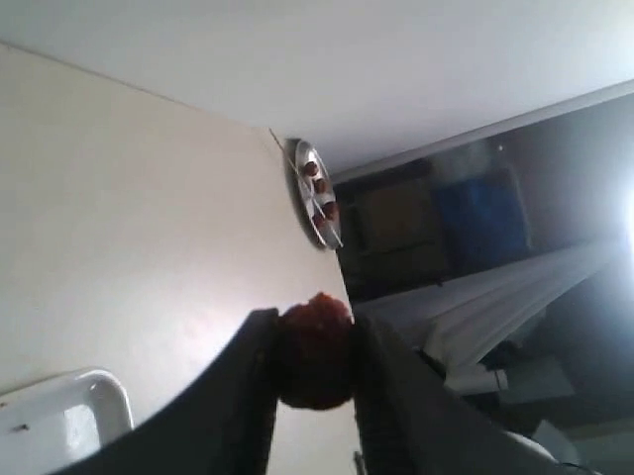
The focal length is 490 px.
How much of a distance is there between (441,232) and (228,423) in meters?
3.397

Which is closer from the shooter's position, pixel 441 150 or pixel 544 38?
pixel 544 38

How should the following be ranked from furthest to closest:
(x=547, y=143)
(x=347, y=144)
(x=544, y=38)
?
(x=547, y=143)
(x=347, y=144)
(x=544, y=38)

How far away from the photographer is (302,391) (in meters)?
0.108

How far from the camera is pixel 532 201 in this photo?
3177 millimetres

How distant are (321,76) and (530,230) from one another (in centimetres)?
293.3

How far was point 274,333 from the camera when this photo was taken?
10.8 cm

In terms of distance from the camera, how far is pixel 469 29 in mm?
571

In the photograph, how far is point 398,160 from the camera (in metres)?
1.409

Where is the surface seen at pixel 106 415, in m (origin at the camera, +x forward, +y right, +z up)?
(0.304, -0.129, -0.123)

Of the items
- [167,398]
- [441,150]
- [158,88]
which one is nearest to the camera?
[167,398]

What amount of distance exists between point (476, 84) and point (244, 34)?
0.583 meters

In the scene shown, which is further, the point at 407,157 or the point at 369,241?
the point at 369,241

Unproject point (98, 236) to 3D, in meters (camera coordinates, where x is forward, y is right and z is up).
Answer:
(0.346, -0.153, -0.015)

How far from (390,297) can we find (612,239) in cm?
102.5

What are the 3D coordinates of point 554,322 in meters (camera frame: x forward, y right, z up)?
(3.111, 1.510, -0.677)

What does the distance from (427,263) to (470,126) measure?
7.045 feet

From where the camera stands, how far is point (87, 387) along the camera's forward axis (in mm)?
294

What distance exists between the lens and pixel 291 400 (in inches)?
4.34

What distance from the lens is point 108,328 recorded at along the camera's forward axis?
0.331 metres

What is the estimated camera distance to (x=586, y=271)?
2248 mm

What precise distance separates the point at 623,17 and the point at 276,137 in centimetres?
55.2
